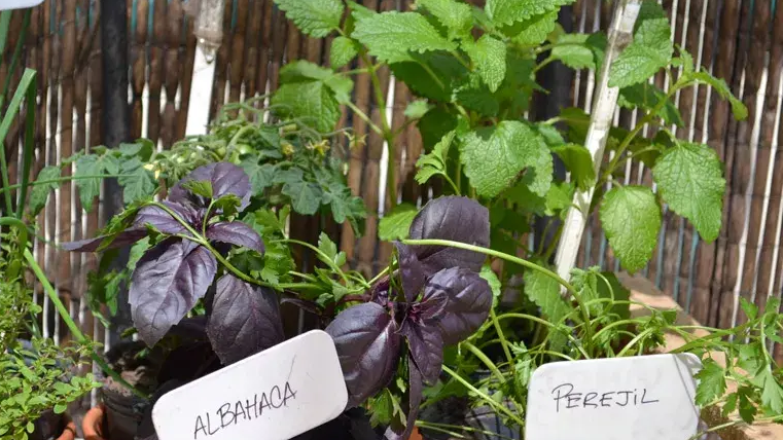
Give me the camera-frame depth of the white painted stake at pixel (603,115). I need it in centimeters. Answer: 95.3 centimeters from the camera.
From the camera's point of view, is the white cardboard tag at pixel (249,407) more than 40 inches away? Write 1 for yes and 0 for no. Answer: 0
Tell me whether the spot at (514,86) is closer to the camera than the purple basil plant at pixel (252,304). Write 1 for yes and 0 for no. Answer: 0
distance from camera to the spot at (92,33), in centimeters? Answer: Looks like 111.2 centimeters.
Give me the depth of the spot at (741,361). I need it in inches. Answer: The spot at (741,361) sits about 32.1 inches away.
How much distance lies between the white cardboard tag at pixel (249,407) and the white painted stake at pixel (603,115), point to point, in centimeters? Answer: Roughly 32.1 centimeters.
